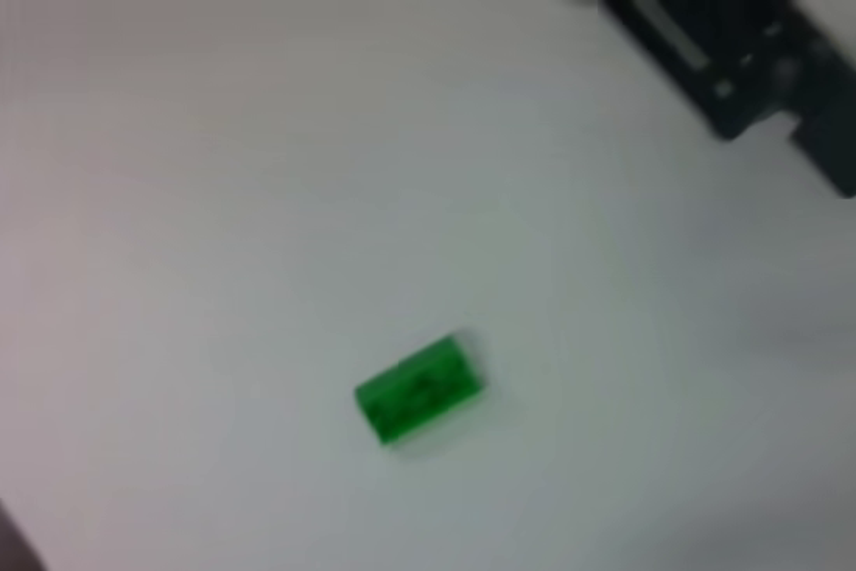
> Does the green block at pixel (430, 381) fit in 1.8 inches of space side to side? (Y/N)
Y
> Give the depth of the green block at pixel (430, 381) relative to the camera. Report lengths in inches.
10.0 inches
> How long do you think the green block at pixel (430, 381) is in inches?
1.2 inches
